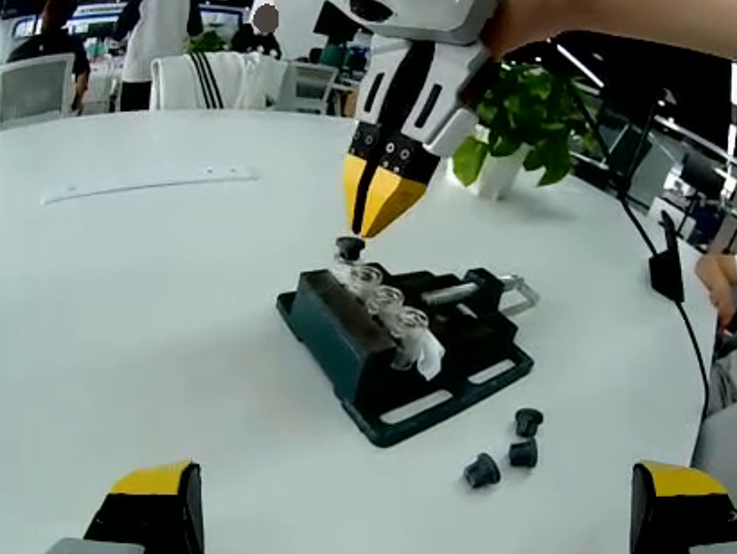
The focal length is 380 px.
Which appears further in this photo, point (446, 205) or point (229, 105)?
point (229, 105)

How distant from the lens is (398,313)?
20.9 centimetres

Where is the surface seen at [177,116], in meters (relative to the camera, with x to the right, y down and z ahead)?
(-0.496, -0.415, 0.822)

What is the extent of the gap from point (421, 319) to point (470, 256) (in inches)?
9.80

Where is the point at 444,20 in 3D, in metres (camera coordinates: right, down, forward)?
(0.031, -0.118, 0.142)

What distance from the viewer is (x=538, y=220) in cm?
67.3

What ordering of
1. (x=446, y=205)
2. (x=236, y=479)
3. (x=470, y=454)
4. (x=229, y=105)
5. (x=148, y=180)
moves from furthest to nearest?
(x=229, y=105) → (x=446, y=205) → (x=148, y=180) → (x=470, y=454) → (x=236, y=479)

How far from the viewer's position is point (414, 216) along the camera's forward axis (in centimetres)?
50.6

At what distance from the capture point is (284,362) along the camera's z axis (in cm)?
22.6

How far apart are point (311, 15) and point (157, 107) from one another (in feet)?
13.73

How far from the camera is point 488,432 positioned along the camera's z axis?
209mm

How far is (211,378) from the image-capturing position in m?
0.20

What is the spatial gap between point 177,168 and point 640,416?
0.62 m

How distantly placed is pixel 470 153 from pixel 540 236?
0.626 ft

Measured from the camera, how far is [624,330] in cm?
37.5

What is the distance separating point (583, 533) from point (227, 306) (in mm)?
273

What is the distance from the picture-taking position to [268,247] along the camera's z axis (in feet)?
1.13

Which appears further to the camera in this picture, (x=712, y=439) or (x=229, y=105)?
(x=229, y=105)

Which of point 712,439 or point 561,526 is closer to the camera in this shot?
point 561,526

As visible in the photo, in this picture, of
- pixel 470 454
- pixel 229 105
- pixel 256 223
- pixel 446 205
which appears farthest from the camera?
pixel 229 105

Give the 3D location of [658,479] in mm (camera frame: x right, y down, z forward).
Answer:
(79, 55, 70)

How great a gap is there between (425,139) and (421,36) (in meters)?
0.06

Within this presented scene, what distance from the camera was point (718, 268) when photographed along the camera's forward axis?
0.65 metres
